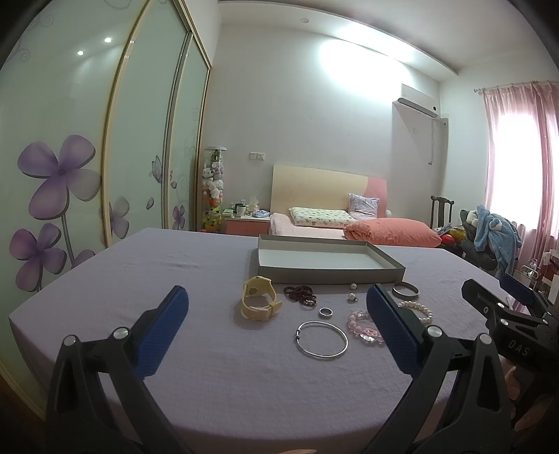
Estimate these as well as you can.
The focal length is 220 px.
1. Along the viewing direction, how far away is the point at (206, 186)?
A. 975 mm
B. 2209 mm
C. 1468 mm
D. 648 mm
B
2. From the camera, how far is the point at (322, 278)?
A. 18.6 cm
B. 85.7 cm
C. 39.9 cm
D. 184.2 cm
C
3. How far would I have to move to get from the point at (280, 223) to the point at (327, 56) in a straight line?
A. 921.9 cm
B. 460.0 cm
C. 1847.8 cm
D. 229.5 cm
D
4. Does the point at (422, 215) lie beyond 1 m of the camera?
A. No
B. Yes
B
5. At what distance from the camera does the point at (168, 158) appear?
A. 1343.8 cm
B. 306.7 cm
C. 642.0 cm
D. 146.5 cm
D
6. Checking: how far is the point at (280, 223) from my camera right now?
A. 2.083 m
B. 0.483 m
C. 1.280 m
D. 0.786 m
A
